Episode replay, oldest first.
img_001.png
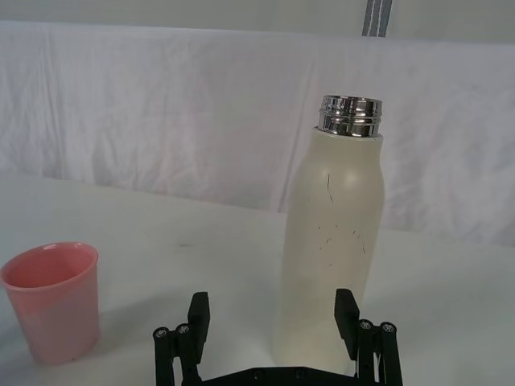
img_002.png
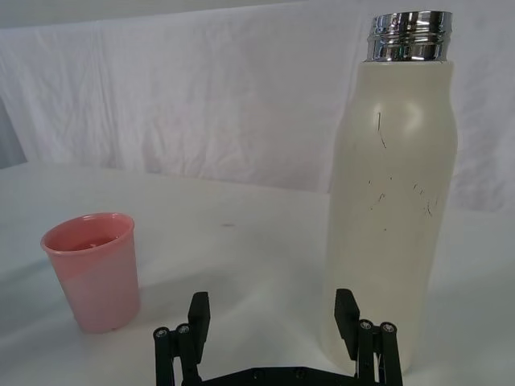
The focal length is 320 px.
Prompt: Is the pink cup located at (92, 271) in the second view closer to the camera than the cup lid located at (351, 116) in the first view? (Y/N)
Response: N.

